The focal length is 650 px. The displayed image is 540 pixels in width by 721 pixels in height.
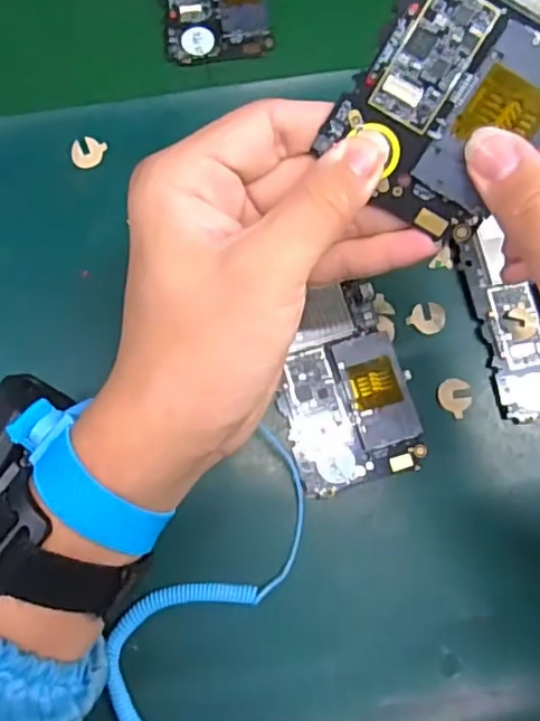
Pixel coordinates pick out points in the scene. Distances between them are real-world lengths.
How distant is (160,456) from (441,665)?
0.638 ft

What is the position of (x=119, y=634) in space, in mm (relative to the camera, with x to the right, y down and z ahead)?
(-71, 128, 311)

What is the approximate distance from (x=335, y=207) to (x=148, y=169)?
66mm

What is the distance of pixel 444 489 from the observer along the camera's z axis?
34.1 cm

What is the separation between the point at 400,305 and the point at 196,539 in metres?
0.163

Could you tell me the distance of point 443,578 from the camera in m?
0.333

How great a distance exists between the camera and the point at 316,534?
1.089ft

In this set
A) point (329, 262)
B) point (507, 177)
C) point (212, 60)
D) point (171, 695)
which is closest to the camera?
point (507, 177)

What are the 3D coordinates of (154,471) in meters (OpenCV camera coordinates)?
(-0.040, 0.038, 0.225)

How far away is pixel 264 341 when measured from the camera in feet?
0.677

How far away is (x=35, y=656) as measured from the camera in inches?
9.43

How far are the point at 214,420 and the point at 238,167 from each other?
89mm

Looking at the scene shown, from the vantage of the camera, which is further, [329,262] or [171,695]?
[171,695]

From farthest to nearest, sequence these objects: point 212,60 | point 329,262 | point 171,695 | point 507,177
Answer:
point 212,60
point 171,695
point 329,262
point 507,177

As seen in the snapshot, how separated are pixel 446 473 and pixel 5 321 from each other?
248 mm

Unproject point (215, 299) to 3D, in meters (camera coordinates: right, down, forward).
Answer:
(-0.017, -0.019, 0.204)

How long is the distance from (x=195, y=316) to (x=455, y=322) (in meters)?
0.196

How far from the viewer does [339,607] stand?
0.326 m

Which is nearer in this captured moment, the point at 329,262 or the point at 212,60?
the point at 329,262

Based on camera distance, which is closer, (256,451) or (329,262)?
(329,262)

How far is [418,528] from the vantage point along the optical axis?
0.338 m

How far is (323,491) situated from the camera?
13.18 inches

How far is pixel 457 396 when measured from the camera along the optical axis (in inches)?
13.88
